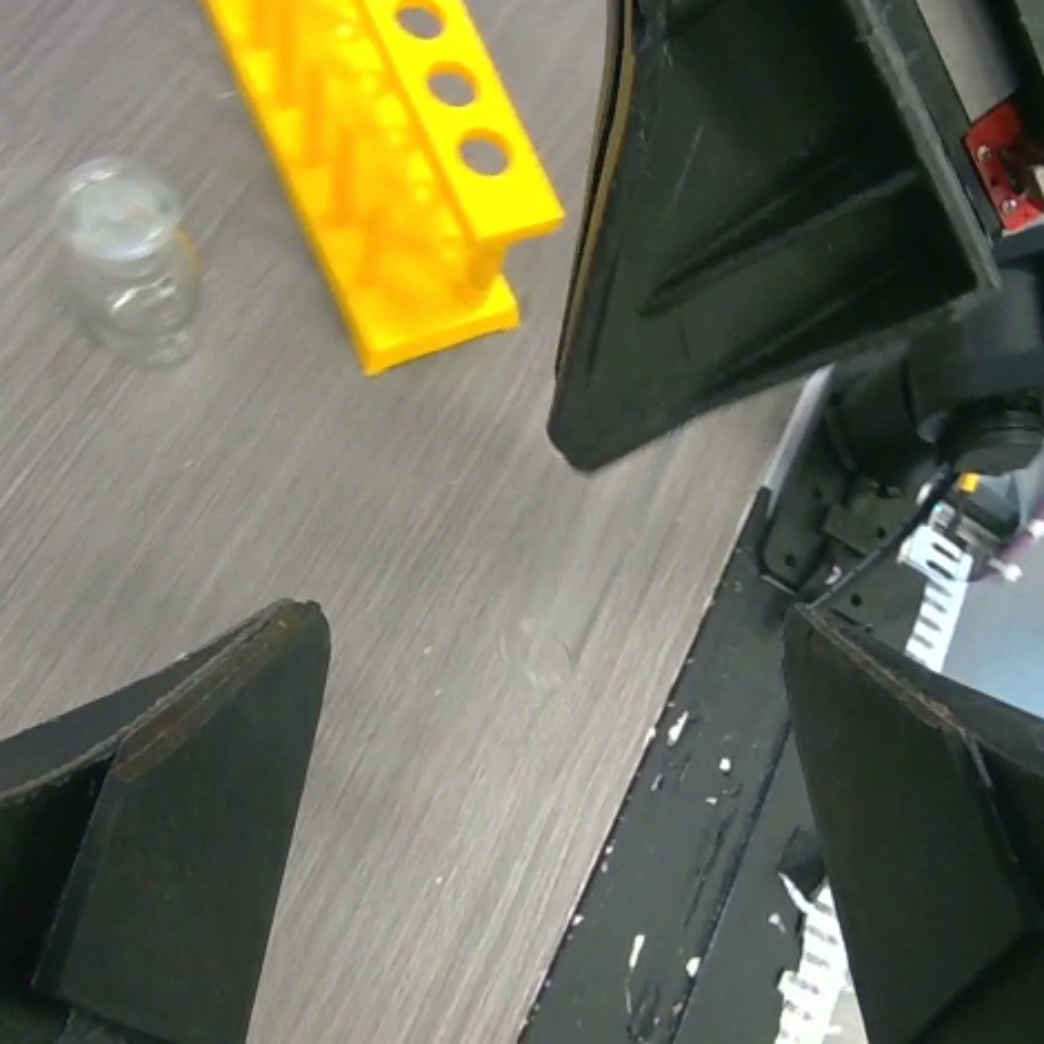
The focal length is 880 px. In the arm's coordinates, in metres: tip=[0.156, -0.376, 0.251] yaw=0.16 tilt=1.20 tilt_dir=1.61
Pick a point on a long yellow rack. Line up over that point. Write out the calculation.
Long yellow rack: at (383, 178)
Going straight down, the gripper lands at: (399, 723)
Offset right in the picture ≈ -0.024 m
Offset up in the picture ≈ 0.241 m
Picture right, in the arm's axes = (cos(yaw), sin(yaw)) = (cos(0.16), sin(0.16)) = (0.987, 0.159)
Picture up, in the arm's axes = (-sin(yaw), cos(yaw)) = (-0.159, 0.987)
Move = offset right × picture right + offset up × picture up = -0.024 × (0.987, 0.159) + 0.241 × (-0.159, 0.987) = (-0.062, 0.234) m
New position = tip + move = (0.156, -0.376) + (-0.062, 0.234) = (0.094, -0.142) m
Distance to move = √((-0.062)² + 0.234²) = 0.242 m
Lined up before the move (within 0.02 m)? 0.242 ≥ 0.02, so no
